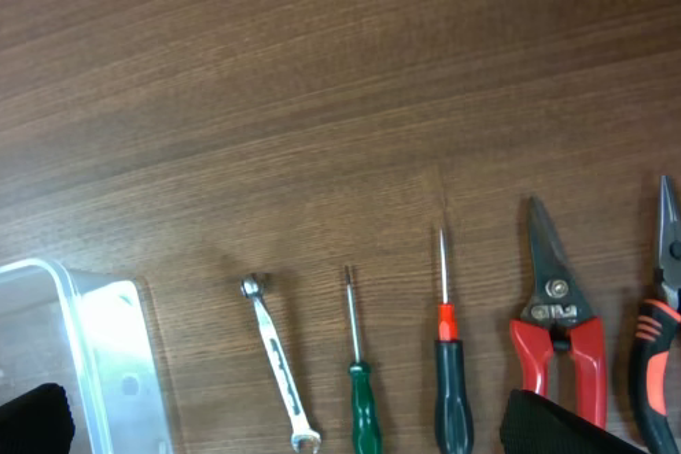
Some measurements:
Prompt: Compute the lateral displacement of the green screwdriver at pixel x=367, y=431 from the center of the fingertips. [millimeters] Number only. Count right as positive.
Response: 51

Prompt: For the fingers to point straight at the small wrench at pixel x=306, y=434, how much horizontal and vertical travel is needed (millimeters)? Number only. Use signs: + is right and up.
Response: (13, -170)

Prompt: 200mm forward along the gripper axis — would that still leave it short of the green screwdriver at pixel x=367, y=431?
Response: no

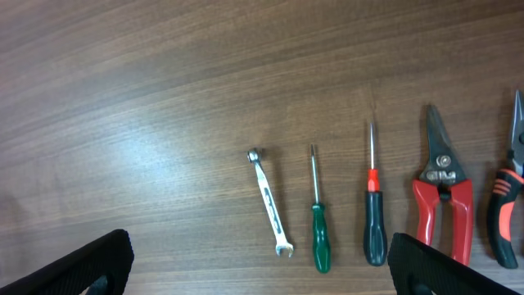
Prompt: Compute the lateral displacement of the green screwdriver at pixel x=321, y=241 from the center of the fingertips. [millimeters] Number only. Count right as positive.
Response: 65

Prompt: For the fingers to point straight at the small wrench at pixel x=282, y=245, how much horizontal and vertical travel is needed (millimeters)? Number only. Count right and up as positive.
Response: (25, -154)

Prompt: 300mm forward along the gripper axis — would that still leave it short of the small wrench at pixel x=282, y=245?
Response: no

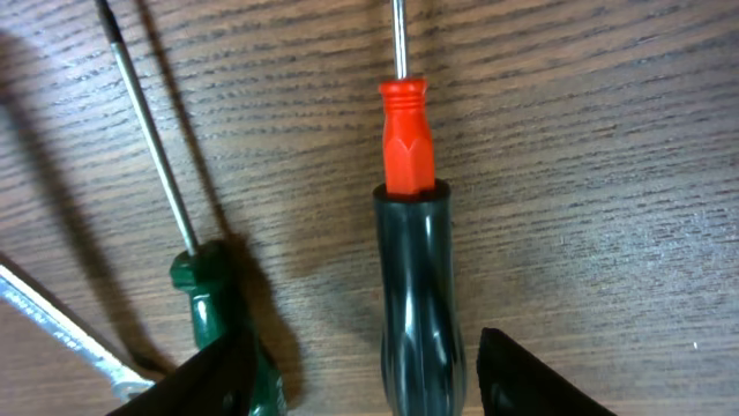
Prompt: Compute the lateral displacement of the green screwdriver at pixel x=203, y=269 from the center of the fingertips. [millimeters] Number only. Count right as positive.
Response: -42

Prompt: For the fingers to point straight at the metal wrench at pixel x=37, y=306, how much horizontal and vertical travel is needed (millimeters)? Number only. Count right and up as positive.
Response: (-92, 2)

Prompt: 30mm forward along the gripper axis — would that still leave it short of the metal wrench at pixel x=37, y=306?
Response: no

